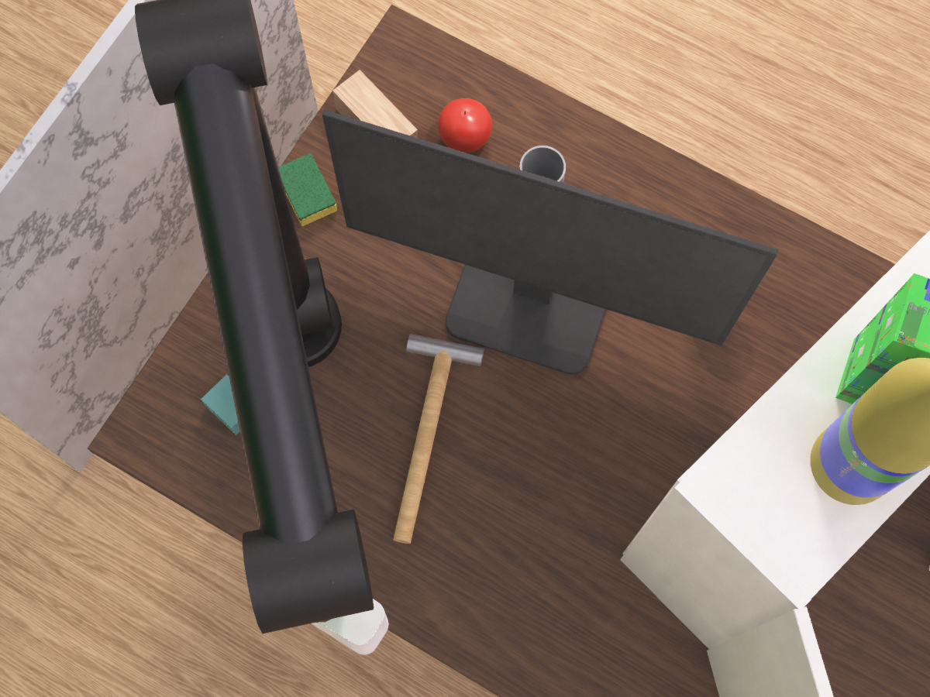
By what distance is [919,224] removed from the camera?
269.7cm

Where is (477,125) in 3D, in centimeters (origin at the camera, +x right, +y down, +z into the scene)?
(1.9, -33.4, 198.1)

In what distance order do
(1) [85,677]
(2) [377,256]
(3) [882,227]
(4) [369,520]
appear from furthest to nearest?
1. (3) [882,227]
2. (1) [85,677]
3. (2) [377,256]
4. (4) [369,520]

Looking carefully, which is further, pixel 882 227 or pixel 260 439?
pixel 882 227

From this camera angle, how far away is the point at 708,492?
137.3cm

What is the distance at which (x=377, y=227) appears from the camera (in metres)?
1.865

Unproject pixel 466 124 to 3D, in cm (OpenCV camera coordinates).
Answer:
(0.3, -33.5, 197.7)

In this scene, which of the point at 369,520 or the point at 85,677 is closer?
the point at 369,520

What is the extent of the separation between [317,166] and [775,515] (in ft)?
3.115

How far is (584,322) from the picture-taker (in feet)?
6.398

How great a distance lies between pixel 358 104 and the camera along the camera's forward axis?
2001 millimetres

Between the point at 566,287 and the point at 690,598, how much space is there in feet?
1.498

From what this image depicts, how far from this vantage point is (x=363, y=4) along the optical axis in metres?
2.851

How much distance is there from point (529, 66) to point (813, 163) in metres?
0.624

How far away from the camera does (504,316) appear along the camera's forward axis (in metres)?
1.953

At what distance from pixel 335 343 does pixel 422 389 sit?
0.472 feet

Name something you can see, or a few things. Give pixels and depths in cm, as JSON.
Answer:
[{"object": "sponge", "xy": [307, 190], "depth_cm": 199.0}, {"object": "monitor", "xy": [539, 248], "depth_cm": 174.0}]

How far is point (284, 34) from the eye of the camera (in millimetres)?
2366
